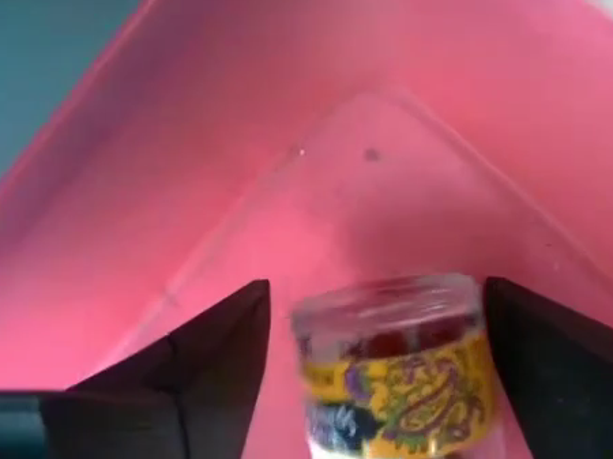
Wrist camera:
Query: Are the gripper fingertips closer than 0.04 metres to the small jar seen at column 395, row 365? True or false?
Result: true
